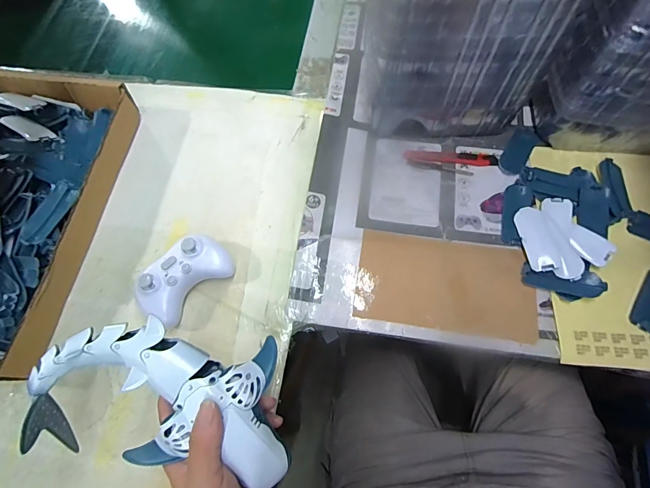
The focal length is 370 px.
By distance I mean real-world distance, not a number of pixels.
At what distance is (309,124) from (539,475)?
0.57 metres

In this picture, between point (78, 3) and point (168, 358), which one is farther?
point (78, 3)

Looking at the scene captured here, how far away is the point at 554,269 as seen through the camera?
0.43m

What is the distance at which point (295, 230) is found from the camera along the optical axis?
469mm

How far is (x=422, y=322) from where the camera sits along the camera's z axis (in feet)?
1.42

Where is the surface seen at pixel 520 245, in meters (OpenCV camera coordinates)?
(0.239, 0.002, 0.452)

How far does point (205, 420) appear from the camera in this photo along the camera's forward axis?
0.940ft

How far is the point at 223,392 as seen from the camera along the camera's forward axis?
30.8 cm

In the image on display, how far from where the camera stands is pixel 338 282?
1.466ft

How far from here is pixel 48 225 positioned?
1.448 feet

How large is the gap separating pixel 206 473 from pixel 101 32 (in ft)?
2.35

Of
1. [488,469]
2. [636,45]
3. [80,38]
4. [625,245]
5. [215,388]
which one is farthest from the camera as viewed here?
[80,38]

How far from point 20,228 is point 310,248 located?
1.139ft

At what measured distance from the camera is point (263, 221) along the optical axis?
1.574 ft

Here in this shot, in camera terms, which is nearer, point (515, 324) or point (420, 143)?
point (515, 324)

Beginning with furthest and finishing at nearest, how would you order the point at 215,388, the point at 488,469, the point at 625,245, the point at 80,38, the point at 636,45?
the point at 80,38 → the point at 488,469 → the point at 625,245 → the point at 636,45 → the point at 215,388

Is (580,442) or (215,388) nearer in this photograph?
(215,388)

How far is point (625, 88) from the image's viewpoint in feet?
1.32

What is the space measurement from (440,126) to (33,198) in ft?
1.72

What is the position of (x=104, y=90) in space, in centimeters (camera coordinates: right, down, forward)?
(-30.0, -20.8, 51.1)

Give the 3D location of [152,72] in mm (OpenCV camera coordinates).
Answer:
(-287, -286, 628)

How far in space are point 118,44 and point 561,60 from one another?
0.68 metres

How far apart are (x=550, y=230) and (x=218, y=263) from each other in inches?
15.96
